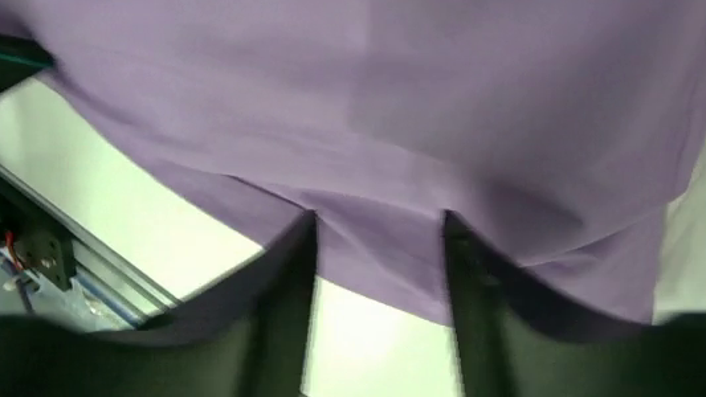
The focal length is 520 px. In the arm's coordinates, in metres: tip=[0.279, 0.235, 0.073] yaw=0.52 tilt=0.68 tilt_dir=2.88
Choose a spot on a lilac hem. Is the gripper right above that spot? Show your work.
Lilac hem: pixel (387, 98)
Spot straight below the gripper: (445, 162)
Offset right in the picture: about -0.022 m
Offset up in the picture: about 0.023 m
Picture right, in the arm's axes = (cos(yaw), sin(yaw)) = (cos(0.52), sin(0.52)) = (0.868, 0.497)
Picture up, in the arm's axes = (-sin(yaw), cos(yaw)) = (-0.497, 0.868)
Move = offset right * picture right + offset up * picture up = -0.022 * (0.868, 0.497) + 0.023 * (-0.497, 0.868) = (-0.031, 0.009) m
Goal = tip + move = (0.279, 0.235) + (-0.031, 0.009) = (0.248, 0.244) m
Distance to move = sqrt((-0.031)^2 + 0.009^2) = 0.032 m
Lined up (within 0.02 m)? 0.032 >= 0.02, so no
